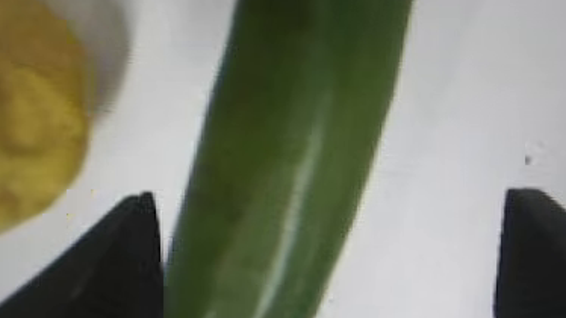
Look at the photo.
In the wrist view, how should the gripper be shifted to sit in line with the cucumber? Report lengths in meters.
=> 0.004 metres to the left / 0.004 metres up
